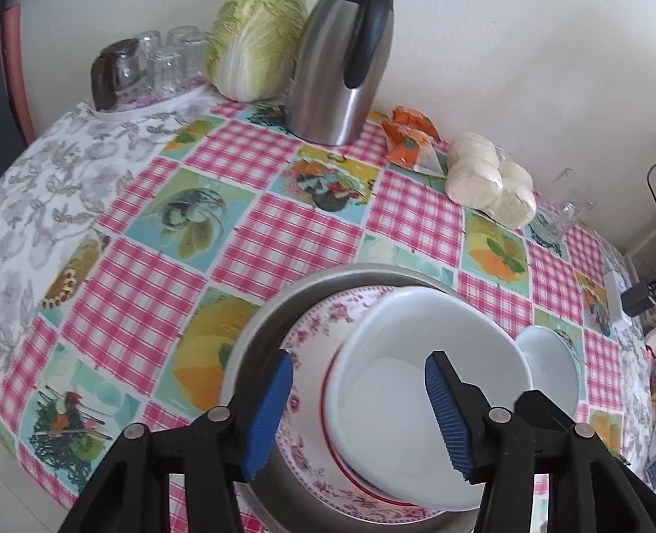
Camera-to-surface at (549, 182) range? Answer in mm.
510

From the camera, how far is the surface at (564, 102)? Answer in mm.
370

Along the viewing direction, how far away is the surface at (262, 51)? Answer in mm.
341

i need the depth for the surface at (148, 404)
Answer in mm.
198

